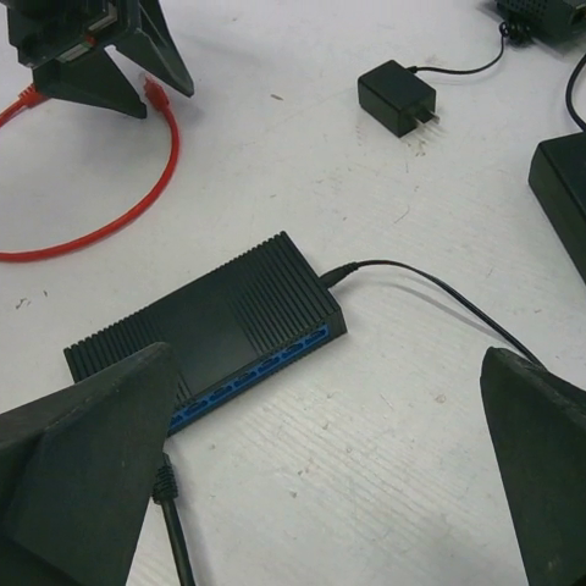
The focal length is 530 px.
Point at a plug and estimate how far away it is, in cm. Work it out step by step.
Pixel: (394, 94)
Edge pixels: (366, 72), (427, 122)
Size in the image = sqrt((427 - 366)**2 + (122 - 72)**2) = 79 px
Real size ~ 5.7 cm
Distance = focal length * real size / size in the image = 530 * 5.7 / 79 = 38.2 cm
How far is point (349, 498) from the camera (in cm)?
25.7
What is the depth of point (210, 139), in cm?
40.1
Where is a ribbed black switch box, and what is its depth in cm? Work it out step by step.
Pixel: (254, 314)
Edge pixels: (178, 290), (235, 396)
Size in the image = sqrt((235 - 178)**2 + (396 - 290)**2) = 120 px
Real size ~ 6.9 cm
Distance = focal length * real size / size in the image = 530 * 6.9 / 120 = 30.5 cm
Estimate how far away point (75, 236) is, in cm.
36.2
